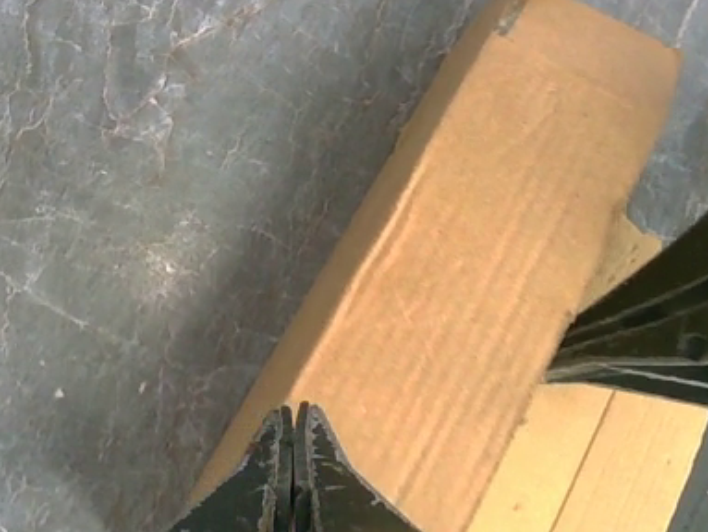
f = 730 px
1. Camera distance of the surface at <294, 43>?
By my estimate, the surface at <294, 43> is 10.5in from the camera.
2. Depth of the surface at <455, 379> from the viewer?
The camera is separated from the surface at <455, 379> by 6.6in.
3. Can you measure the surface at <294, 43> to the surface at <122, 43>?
Straight-line distance, the surface at <294, 43> to the surface at <122, 43>: 2.4in.
